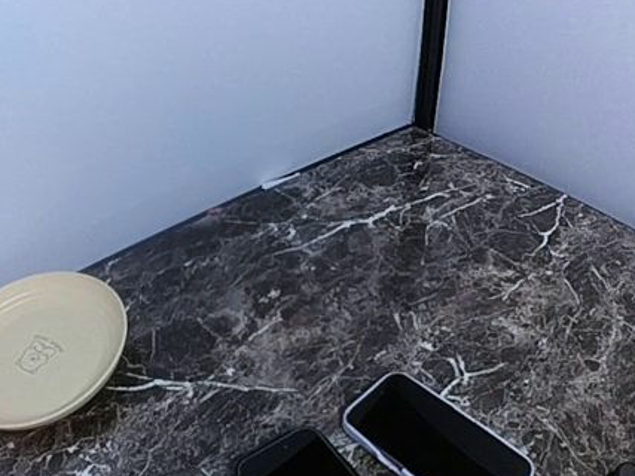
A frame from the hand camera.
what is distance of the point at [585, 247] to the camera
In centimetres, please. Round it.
59cm
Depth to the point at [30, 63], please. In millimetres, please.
434mm
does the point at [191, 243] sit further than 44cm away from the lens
Yes
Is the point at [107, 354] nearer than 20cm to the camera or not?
No
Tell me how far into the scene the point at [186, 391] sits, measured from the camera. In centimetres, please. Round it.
42cm
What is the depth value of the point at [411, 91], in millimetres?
886mm
